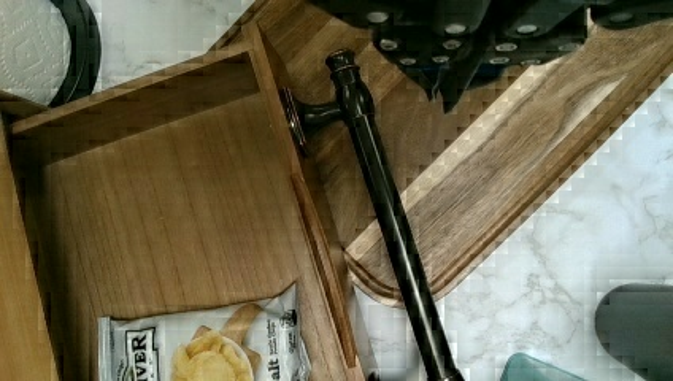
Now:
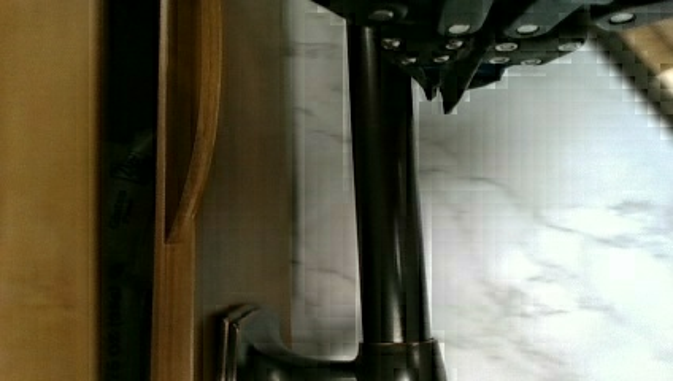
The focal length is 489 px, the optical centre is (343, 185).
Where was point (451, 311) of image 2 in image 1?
out of view
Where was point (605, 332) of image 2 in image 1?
out of view
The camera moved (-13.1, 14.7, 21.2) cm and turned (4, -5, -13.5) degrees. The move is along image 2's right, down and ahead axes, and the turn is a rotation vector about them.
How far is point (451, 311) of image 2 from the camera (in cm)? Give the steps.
In image 1: out of view, so can't triangulate
Estimated depth: about 22.5 cm
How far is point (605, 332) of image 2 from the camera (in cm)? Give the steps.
In image 1: out of view, so can't triangulate
Estimated depth: about 21.4 cm
